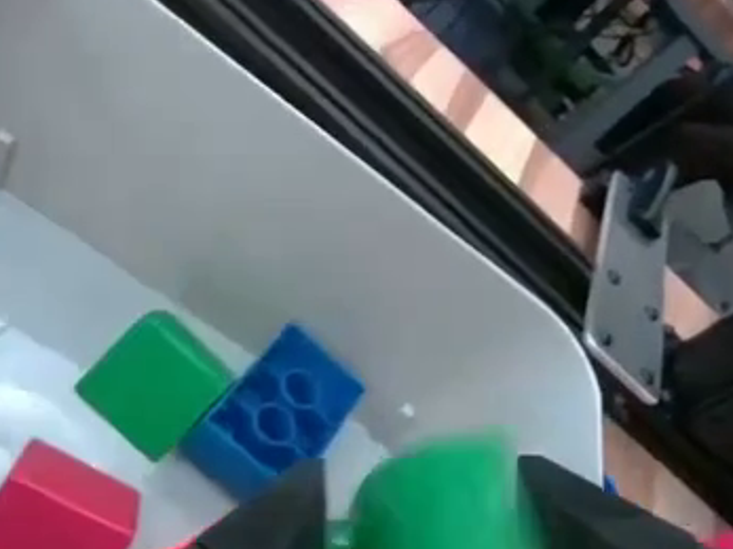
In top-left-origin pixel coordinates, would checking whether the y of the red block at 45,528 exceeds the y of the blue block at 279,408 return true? yes
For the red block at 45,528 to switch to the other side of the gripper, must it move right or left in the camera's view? right
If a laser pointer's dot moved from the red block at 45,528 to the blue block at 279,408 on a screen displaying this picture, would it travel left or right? right
